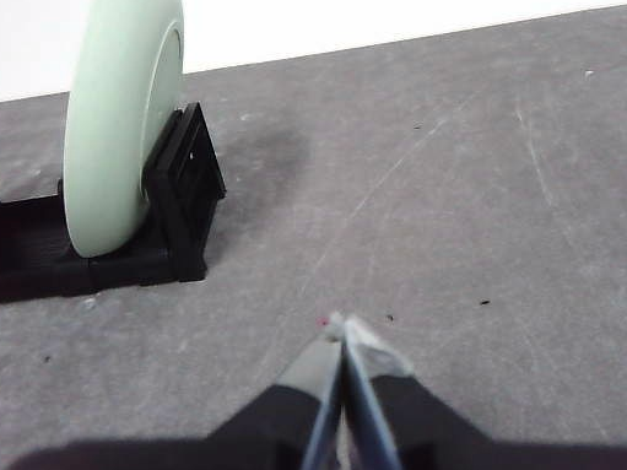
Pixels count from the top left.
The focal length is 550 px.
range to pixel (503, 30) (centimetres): 69.6
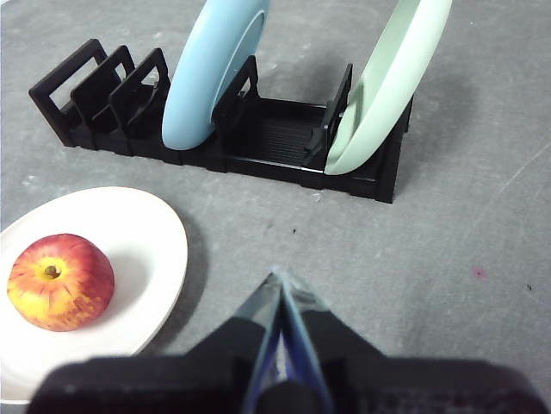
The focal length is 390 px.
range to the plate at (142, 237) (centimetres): 36.8
